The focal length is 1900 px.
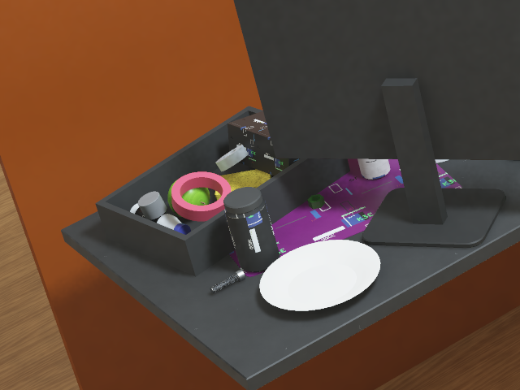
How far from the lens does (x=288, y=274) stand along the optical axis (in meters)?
3.198

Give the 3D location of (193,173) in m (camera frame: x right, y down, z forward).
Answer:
(-0.118, -0.038, 3.390)

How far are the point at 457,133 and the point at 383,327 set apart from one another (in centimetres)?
120.9

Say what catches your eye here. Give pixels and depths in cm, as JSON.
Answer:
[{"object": "monitor", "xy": [394, 99], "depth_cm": 310.9}, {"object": "jar", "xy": [250, 229], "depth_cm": 319.0}]

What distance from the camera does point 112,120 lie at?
372.9cm

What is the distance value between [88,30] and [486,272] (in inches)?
48.38

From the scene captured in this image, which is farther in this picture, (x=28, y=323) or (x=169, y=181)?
(x=28, y=323)

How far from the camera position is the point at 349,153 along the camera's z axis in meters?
3.241

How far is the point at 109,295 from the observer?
12.667 ft

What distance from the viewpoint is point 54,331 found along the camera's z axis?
4.848 meters

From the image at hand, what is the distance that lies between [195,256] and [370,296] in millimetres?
340

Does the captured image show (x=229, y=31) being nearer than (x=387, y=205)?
No

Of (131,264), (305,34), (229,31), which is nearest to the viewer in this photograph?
(305,34)

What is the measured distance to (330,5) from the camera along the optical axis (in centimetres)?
308.8

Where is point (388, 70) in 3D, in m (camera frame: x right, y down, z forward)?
(0.211, -0.204, 3.114)

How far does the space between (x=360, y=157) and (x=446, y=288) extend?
115.3cm

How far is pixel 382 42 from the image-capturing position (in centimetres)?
308.9

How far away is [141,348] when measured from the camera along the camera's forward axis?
3947 mm
